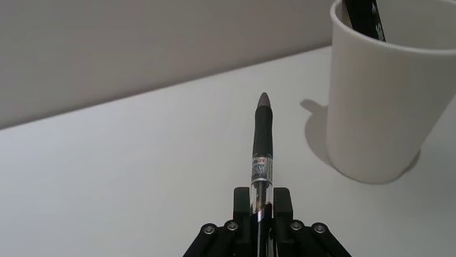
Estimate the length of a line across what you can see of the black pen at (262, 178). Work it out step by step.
Actual size ≈ 1.1 cm
Opposite edges: (251, 178), (272, 178)
Size in the image = 272 − 251 = 21 px
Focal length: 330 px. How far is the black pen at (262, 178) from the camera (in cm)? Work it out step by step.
Distance from the camera = focal length × actual size ÷ size in the image = 330 × 1.1 ÷ 21 = 17.3 cm
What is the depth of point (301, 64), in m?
0.36
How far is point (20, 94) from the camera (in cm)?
27.3
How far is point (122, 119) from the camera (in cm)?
29.1
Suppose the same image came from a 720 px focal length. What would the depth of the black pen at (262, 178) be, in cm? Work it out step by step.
Distance from the camera = focal length × actual size ÷ size in the image = 720 × 1.1 ÷ 21 = 37.7 cm
